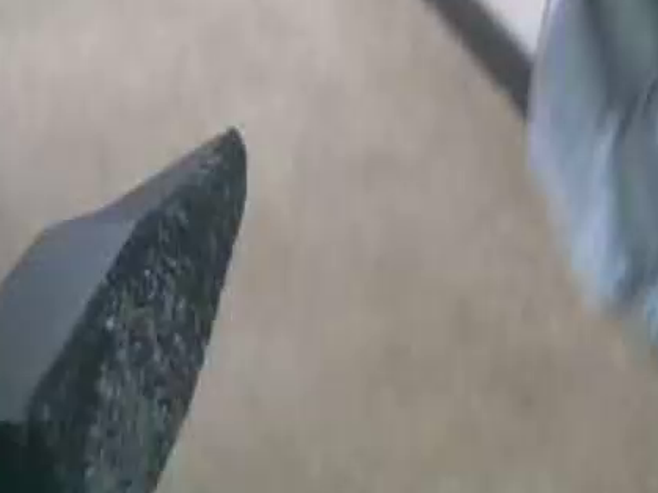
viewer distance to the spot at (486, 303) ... 64.5 cm
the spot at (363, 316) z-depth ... 61.3 cm
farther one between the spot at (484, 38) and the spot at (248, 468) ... the spot at (484, 38)
